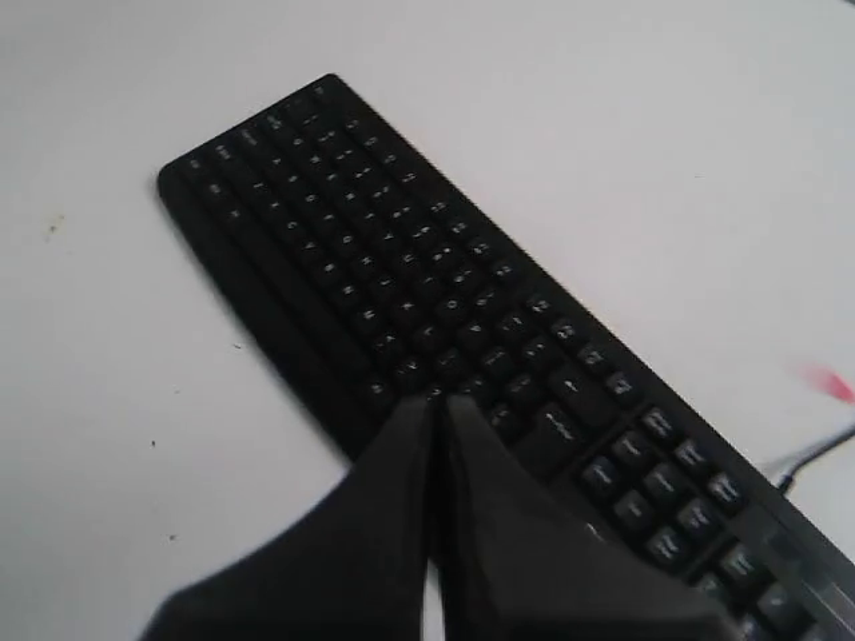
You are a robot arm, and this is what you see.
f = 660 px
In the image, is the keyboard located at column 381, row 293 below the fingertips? no
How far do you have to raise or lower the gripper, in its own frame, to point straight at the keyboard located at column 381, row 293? 5 cm down
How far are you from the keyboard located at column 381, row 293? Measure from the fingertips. roughly 24 cm
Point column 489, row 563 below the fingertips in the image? yes
